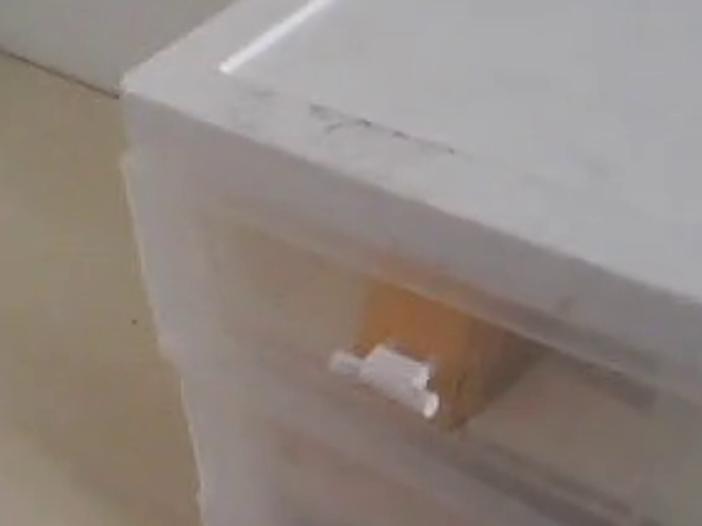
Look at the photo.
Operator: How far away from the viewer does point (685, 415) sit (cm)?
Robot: 26.3
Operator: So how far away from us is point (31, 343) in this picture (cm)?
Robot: 58.2
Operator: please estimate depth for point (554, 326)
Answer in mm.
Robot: 270
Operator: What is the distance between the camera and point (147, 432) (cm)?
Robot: 53.2
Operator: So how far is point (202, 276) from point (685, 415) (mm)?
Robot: 133
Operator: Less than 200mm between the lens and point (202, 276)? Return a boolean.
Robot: False
